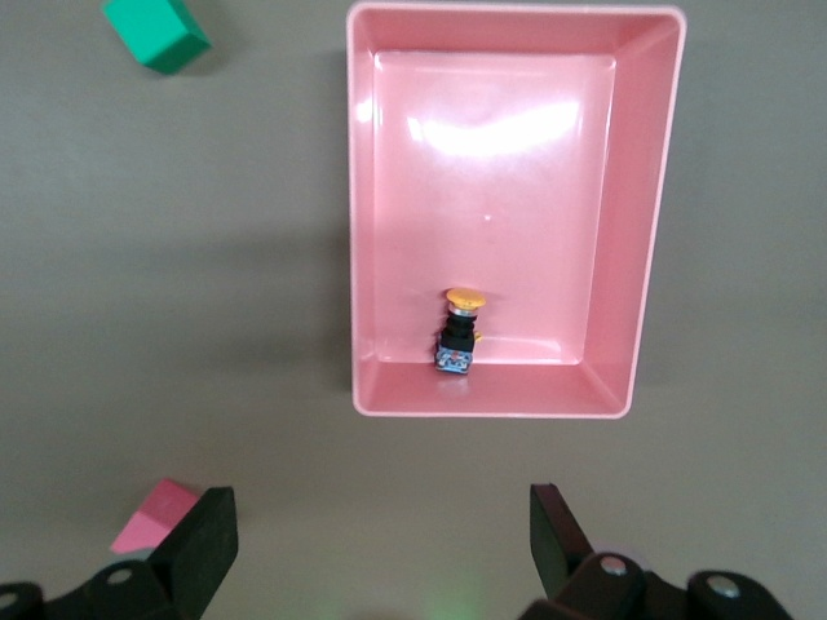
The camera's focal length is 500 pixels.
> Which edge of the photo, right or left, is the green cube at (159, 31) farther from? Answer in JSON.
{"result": "right"}
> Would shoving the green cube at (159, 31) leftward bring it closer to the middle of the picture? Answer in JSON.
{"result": "no"}
